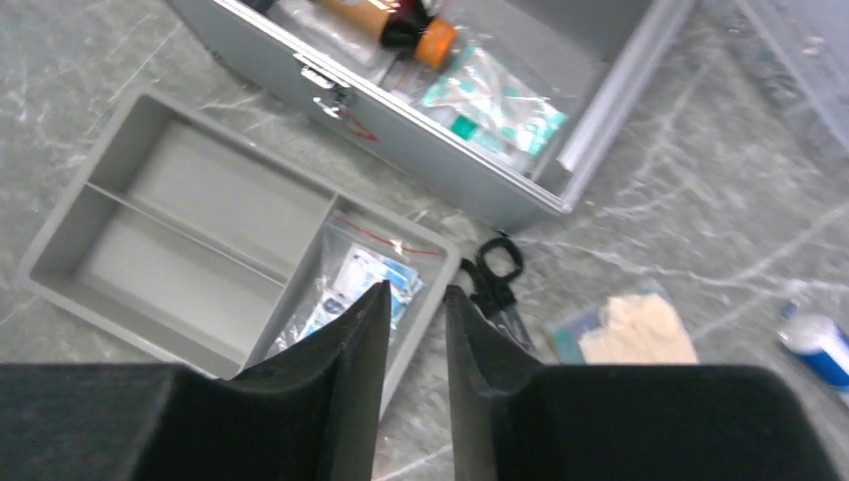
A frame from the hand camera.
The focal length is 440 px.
fingertip plane to the brown bottle at pixel x=410, y=32 = 19.4 cm.
the brown bottle at pixel x=410, y=32 sideways distance from gripper = Left: 0.9 cm.
